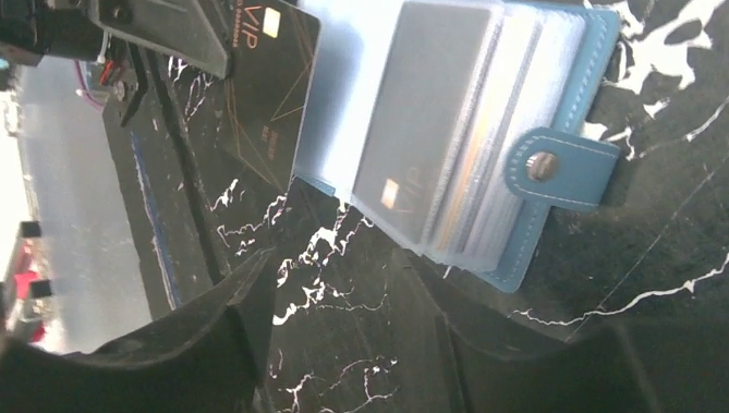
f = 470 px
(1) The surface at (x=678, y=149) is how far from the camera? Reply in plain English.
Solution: That's 0.147 m.
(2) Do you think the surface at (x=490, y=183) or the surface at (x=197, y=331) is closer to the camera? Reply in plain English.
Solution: The surface at (x=197, y=331), I think.
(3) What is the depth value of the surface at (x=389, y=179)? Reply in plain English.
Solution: It's 0.195 m away.
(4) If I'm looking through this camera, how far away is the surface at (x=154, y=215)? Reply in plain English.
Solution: That's 0.425 m.
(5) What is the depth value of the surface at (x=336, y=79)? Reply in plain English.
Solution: Approximately 0.224 m.
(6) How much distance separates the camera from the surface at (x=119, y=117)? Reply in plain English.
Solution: Maybe 0.468 m.
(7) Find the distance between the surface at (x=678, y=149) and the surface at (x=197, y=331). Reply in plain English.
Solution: Close to 0.146 m.
